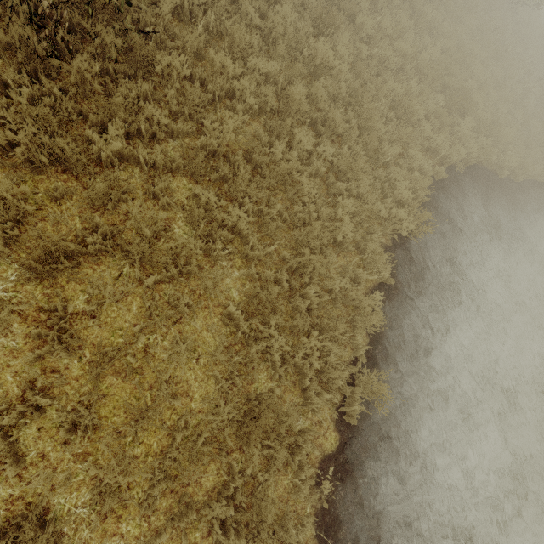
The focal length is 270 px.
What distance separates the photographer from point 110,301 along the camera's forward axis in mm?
3355

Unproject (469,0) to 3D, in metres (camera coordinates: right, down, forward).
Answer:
(10.29, -14.13, 14.16)

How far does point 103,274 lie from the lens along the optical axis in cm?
358

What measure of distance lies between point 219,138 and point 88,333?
11.5ft

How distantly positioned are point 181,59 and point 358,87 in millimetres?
4714

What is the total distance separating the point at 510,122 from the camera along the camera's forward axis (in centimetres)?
1099

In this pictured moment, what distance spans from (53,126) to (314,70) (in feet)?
19.2

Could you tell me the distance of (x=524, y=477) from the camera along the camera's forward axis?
6.50 m

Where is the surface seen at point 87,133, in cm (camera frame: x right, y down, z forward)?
(-255, -192, 378)

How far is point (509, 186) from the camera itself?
10688 mm

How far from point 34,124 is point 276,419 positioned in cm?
486

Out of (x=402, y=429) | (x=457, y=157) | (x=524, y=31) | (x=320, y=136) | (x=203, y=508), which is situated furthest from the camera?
(x=524, y=31)

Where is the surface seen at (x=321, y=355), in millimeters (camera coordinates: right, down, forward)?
(842, 1418, 4605)

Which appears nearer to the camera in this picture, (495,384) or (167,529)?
(167,529)

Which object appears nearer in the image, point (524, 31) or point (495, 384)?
point (495, 384)

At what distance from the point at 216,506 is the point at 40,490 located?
1828mm

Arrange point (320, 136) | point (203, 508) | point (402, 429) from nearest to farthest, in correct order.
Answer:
point (203, 508), point (402, 429), point (320, 136)

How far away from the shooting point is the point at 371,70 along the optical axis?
25.6 feet

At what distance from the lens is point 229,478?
3.55 m

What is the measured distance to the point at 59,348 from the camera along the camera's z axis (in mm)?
2918

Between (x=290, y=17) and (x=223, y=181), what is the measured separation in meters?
4.76

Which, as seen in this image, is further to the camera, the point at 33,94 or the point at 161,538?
the point at 33,94

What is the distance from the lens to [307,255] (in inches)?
178
